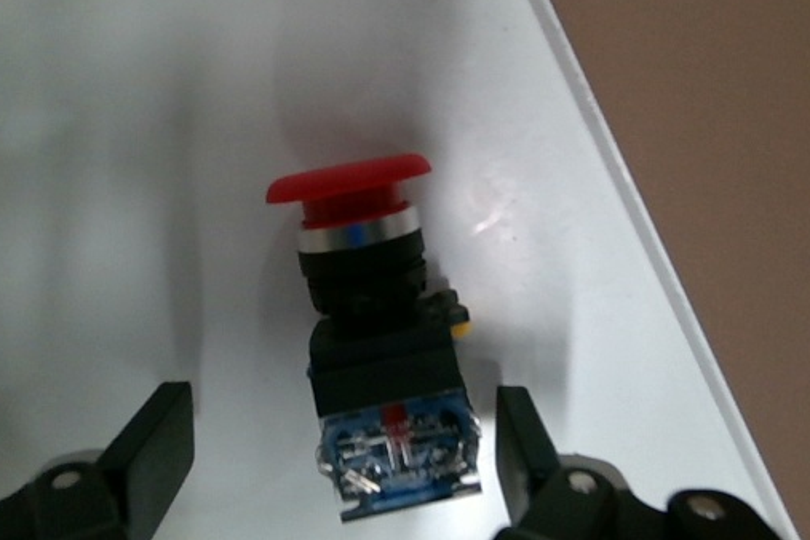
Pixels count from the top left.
How big is the gap between the gripper tips and the drawer at (117, 119)? Reply in plain English.
=> The drawer at (117, 119) is 9.9 cm away.
